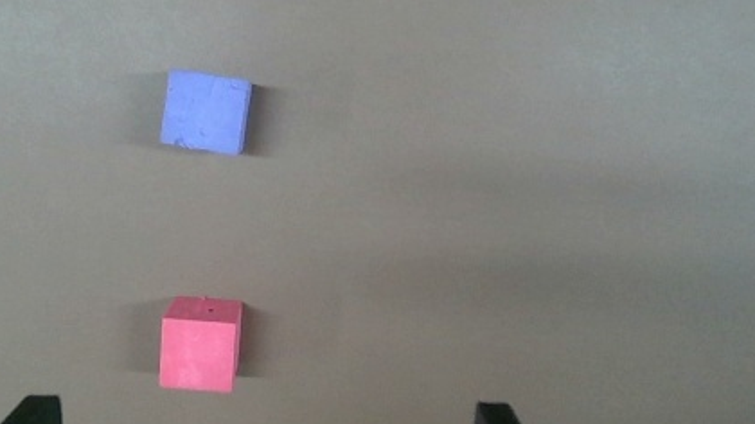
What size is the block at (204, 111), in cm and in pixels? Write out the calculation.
Physical span ≈ 6.2 cm
Edge pixels: (166, 106), (246, 117)
Span in the image = sqrt((246 - 166)^2 + (117 - 106)^2) = 81 px
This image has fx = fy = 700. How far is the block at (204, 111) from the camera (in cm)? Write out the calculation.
Depth = focal length * physical span / span in the image = 700 * 6.2 / 81 = 53.6 cm
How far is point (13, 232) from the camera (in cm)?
60.7
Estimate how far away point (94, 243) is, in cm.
61.0
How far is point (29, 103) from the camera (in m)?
0.59
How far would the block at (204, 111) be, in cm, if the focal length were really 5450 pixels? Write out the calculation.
Depth = focal length * physical span / span in the image = 5450 * 6.2 / 81 = 417.2 cm
